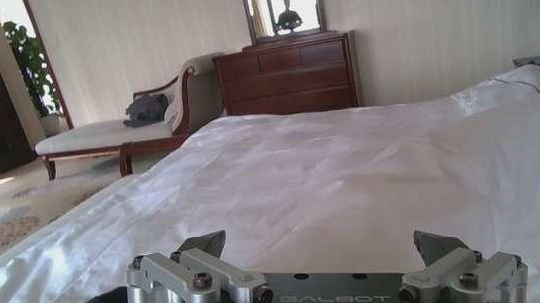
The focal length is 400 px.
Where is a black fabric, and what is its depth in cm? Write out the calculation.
Location: (146, 111)
Edge pixels: (126, 112), (165, 109)
Span in the image = √((165 - 126)² + (112 - 109)²) = 39 px
True span ≈ 36.4 cm
Distance = focal length × true span / span in the image = 400 × 36.4 / 39 = 373.3 cm
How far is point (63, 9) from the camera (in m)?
4.056
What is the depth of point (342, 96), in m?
3.251
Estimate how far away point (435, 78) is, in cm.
351.1
